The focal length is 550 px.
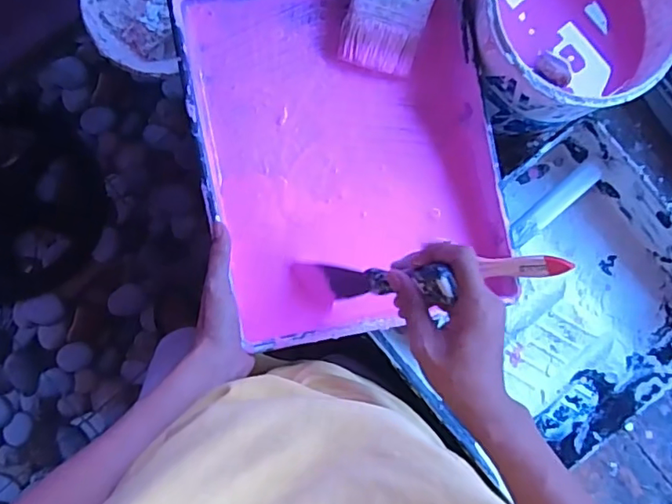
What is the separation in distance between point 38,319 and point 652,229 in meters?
1.280

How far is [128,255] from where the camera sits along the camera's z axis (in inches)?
52.38

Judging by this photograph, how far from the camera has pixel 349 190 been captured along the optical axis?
21.83 inches

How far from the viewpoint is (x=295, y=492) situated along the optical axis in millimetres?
247

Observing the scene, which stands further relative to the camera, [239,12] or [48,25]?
[48,25]

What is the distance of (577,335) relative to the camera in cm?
65.1

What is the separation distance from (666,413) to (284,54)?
2.003 feet

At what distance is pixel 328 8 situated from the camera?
20.96 inches

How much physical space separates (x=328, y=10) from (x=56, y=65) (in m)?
1.008

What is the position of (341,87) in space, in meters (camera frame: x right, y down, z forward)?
(0.004, -0.166, 0.545)

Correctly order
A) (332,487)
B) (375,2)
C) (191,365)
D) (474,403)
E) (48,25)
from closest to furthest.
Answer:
(332,487)
(474,403)
(191,365)
(375,2)
(48,25)

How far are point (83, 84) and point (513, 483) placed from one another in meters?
1.290

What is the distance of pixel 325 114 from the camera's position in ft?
1.792

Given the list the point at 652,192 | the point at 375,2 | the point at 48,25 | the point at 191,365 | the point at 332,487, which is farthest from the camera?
the point at 48,25

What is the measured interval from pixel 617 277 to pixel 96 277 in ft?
3.703

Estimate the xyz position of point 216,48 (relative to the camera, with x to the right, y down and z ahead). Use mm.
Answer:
(-120, -203, 534)

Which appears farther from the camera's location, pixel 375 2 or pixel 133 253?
pixel 133 253

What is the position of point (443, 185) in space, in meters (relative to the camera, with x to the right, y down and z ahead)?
(0.108, -0.069, 0.562)

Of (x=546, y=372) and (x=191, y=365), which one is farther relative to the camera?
(x=546, y=372)

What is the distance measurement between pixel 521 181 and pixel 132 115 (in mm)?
1002

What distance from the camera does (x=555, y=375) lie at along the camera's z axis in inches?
25.65

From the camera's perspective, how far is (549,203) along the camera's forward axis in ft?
2.054

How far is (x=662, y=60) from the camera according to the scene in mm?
501
